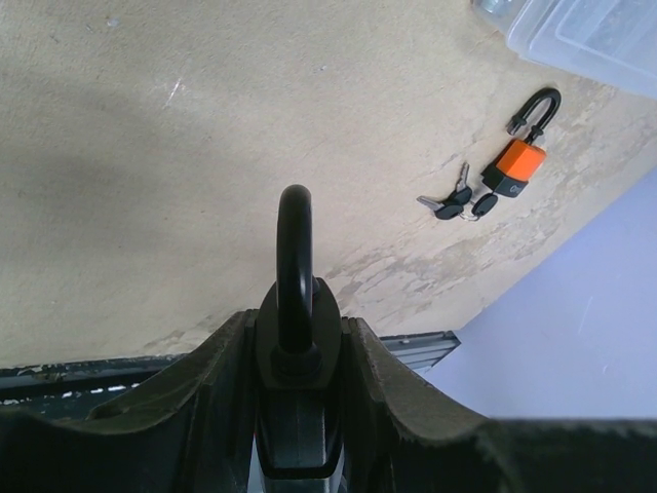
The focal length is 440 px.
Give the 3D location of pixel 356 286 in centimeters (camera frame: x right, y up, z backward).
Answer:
(2.6, -3.7, -41.0)

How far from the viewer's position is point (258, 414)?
11.5 cm

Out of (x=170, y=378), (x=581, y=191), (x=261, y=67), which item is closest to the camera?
(x=170, y=378)

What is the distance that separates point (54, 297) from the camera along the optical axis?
231 millimetres

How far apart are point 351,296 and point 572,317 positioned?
1.488ft

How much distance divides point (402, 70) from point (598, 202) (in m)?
0.50

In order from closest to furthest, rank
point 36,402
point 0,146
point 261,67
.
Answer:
point 0,146 → point 261,67 → point 36,402

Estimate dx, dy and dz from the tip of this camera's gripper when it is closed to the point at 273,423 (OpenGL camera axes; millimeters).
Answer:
(-5, -20, 34)

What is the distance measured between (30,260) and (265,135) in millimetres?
127

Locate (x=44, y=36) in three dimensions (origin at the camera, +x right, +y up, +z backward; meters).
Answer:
(-0.093, 0.068, -0.142)

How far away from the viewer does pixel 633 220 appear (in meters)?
0.65

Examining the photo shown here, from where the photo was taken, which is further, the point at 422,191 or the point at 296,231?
the point at 422,191

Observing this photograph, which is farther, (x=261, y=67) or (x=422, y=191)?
(x=422, y=191)

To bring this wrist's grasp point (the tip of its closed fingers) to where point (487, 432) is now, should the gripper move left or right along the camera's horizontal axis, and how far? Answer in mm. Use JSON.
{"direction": "right", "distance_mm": 21}

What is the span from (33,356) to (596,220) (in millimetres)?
730

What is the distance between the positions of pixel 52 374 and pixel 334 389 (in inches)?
9.82

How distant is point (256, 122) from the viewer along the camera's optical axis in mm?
212

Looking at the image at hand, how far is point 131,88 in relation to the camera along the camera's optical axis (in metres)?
0.17

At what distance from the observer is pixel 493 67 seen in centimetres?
26.9

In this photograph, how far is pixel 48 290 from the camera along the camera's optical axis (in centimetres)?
22.5

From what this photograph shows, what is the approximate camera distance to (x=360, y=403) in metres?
0.08

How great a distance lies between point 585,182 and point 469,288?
189mm

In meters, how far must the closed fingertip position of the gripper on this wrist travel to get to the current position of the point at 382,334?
0.43

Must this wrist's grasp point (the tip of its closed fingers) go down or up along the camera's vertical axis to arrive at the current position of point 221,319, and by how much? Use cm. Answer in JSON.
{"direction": "down", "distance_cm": 3.0}

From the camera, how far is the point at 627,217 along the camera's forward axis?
657 millimetres

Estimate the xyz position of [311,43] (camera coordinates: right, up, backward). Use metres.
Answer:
(-0.008, 0.089, -0.193)
